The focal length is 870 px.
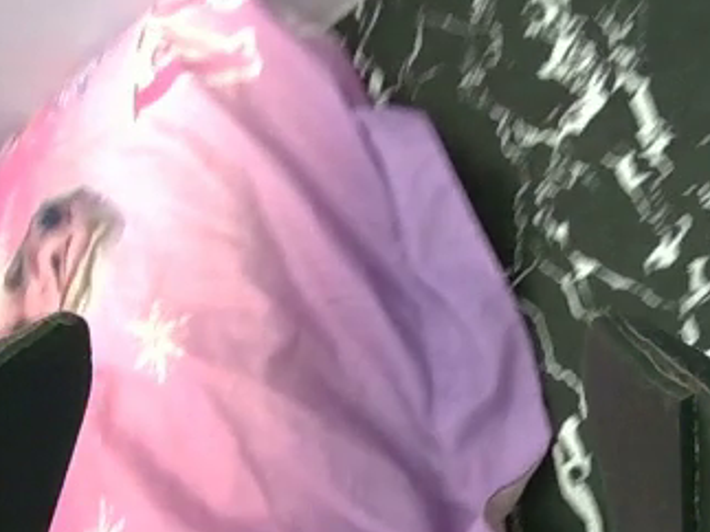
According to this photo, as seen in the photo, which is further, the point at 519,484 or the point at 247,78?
the point at 247,78

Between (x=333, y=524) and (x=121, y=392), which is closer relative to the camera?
(x=333, y=524)

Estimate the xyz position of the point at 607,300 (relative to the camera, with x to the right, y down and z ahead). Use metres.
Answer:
(0.099, 0.013, 0.336)

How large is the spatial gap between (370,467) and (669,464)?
241 mm

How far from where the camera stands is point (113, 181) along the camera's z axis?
41.5cm

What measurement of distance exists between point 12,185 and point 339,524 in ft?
0.924

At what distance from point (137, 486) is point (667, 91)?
0.861 ft

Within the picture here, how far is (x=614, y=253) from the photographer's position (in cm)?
33.9

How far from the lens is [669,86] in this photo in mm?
343

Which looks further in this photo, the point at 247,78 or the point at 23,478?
the point at 247,78

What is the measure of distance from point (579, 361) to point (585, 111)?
109 millimetres

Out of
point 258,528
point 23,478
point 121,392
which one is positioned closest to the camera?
point 23,478

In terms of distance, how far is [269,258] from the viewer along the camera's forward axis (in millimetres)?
371

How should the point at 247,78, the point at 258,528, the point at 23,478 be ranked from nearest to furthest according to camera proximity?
1. the point at 23,478
2. the point at 258,528
3. the point at 247,78

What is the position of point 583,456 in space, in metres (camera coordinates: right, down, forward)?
(0.086, 0.071, 0.323)

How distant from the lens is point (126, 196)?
15.97 inches

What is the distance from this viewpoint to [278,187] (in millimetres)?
385

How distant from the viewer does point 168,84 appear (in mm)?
423

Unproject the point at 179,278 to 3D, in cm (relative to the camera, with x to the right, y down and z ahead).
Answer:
(-7.5, 0.5, 37.5)

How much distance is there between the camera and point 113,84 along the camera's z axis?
448 millimetres

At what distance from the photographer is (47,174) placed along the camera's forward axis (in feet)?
1.491

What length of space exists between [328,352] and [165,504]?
3.33 inches

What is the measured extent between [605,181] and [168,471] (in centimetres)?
20.9
